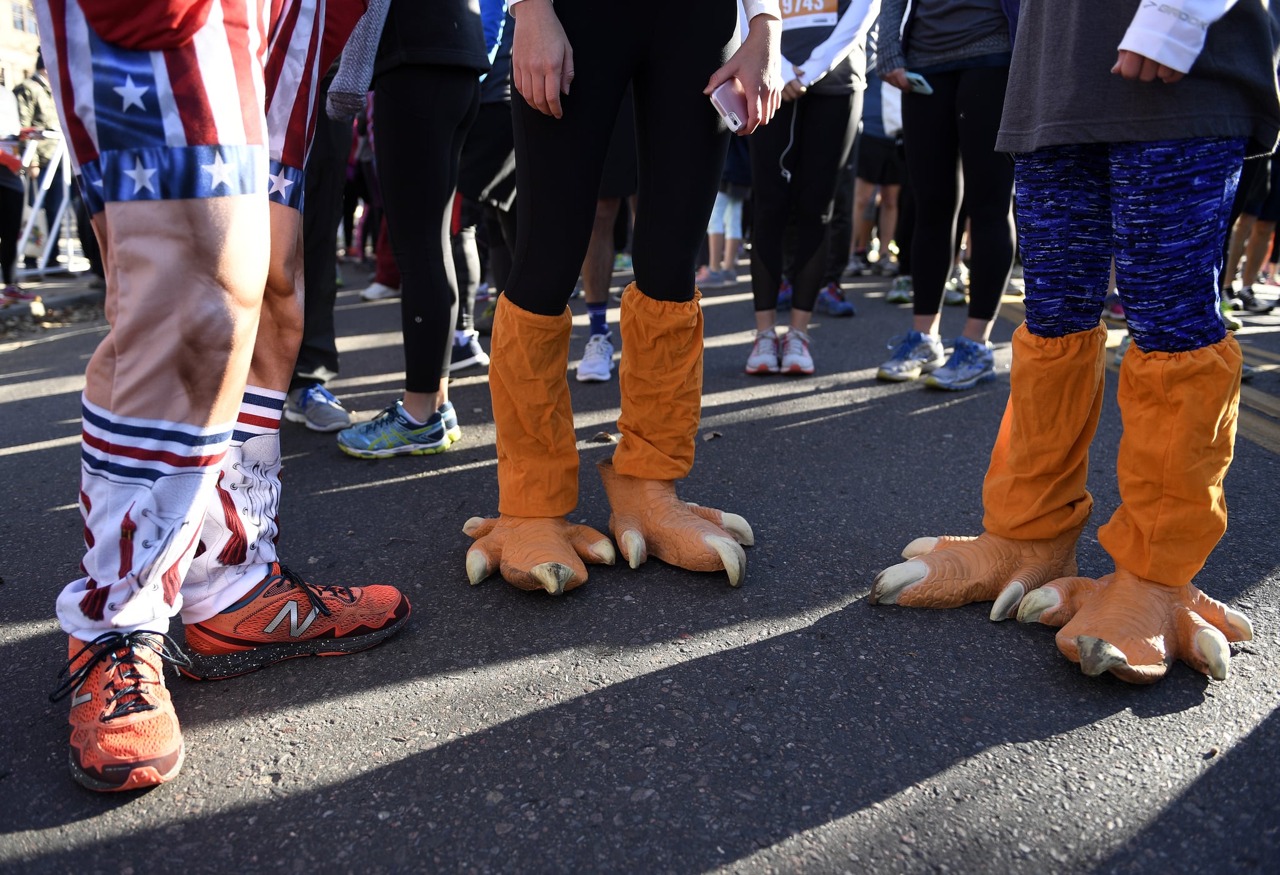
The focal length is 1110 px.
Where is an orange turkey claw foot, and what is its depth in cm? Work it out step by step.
Pixel: (1135, 624)
Endpoints: (1018, 609), (1248, 640)
Span in the image = √((1248 - 1018)² + (640 - 609)²) = 232 px
True span ≈ 28.5 cm
Distance from the camera = focal length × true span / span in the image = 1110 × 28.5 / 232 = 136.4 cm
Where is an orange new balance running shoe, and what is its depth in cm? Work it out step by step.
Pixel: (292, 624)
Endpoints: (187, 645), (407, 602)
Span in the image = √((407 - 187)² + (645 - 602)²) = 224 px
True span ≈ 28.1 cm
Distance from the camera = focal length × true span / span in the image = 1110 × 28.1 / 224 = 139.2 cm
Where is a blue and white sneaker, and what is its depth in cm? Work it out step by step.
Pixel: (401, 434)
Endpoints: (338, 443), (459, 427)
Span in the image = √((459 - 338)² + (443 - 427)²) = 122 px
True span ≈ 24.1 cm
Distance from the camera = focal length × true span / span in the image = 1110 × 24.1 / 122 = 219.3 cm
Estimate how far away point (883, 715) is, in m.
1.280
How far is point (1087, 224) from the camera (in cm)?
144.8
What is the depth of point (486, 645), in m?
1.443
